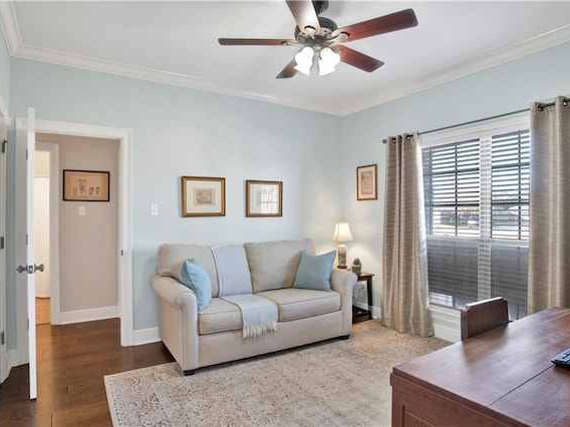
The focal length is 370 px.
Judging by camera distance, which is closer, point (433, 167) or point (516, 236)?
point (516, 236)

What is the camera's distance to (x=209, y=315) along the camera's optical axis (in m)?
2.92

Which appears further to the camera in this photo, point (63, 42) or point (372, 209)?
point (372, 209)

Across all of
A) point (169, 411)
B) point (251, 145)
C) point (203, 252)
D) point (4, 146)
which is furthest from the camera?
point (251, 145)

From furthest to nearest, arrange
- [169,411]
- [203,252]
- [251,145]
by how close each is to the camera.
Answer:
1. [251,145]
2. [203,252]
3. [169,411]

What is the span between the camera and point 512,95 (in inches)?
124

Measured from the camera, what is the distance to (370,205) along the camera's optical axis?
449 centimetres

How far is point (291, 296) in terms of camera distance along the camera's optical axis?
3465mm

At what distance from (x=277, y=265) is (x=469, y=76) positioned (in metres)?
2.61

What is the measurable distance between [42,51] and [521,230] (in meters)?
4.33

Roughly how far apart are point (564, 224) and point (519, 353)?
181 cm

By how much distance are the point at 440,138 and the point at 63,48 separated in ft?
11.6

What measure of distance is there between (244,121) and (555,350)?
11.6ft

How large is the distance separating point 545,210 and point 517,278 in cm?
67

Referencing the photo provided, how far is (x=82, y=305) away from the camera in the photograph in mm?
4408

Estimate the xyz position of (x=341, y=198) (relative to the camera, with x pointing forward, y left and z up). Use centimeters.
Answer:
(494, -76, 19)

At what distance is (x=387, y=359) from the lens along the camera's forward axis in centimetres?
320

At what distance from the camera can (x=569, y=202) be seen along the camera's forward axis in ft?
8.94

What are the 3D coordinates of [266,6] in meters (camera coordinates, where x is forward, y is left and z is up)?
(2.47, 0.12, 1.39)

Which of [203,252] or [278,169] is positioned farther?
[278,169]

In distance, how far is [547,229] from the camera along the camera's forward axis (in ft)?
9.28

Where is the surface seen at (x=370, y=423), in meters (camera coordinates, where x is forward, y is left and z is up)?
(2.22, -0.52, -1.27)

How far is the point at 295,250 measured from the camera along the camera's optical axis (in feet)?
13.4
